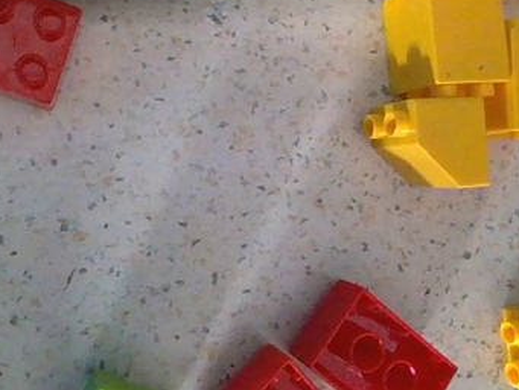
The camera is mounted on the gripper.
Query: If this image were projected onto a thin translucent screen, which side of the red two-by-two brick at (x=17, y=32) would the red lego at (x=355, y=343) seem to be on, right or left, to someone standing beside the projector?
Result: right
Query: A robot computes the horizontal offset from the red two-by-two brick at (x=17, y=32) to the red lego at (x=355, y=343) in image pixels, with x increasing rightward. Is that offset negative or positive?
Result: positive
